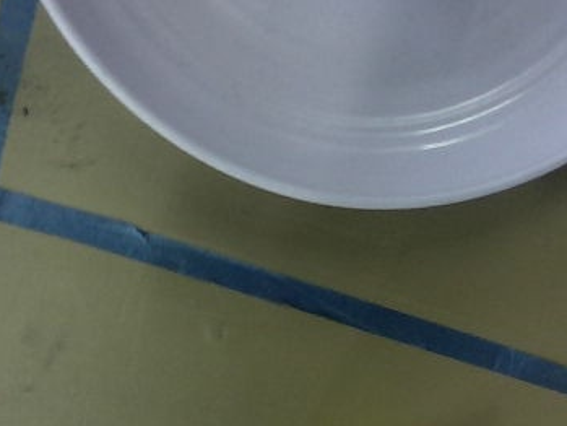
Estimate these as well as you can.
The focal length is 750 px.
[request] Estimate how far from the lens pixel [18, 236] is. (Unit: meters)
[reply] approximately 0.227 m
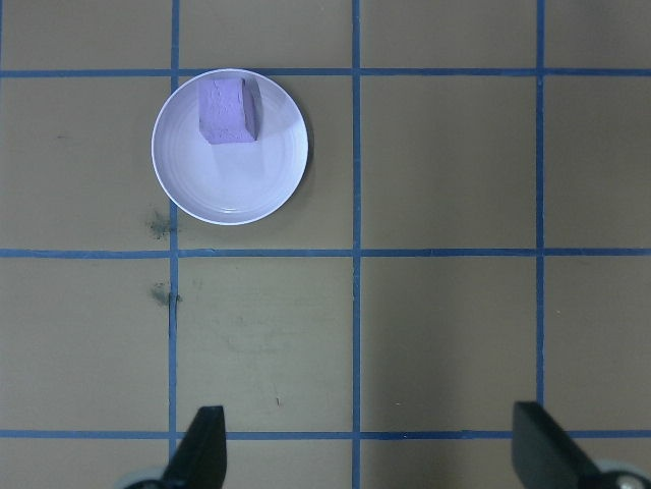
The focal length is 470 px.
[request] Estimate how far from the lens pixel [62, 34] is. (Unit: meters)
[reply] approximately 0.626 m
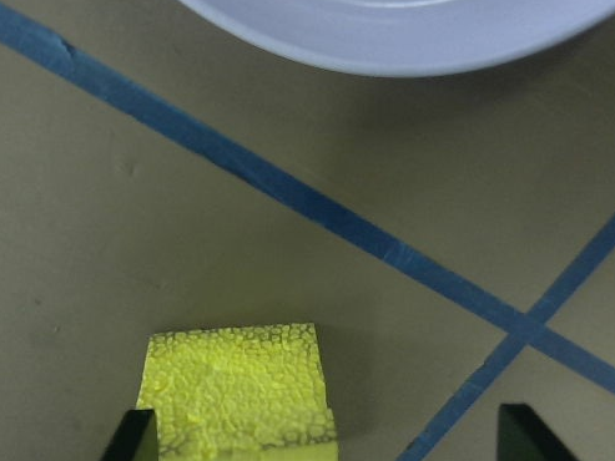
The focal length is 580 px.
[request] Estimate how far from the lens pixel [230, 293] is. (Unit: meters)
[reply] approximately 0.204 m
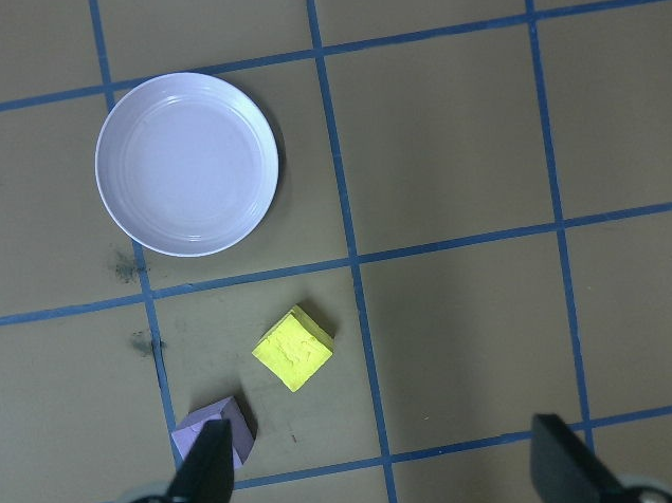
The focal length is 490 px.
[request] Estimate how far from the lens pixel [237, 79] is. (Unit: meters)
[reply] approximately 0.553 m
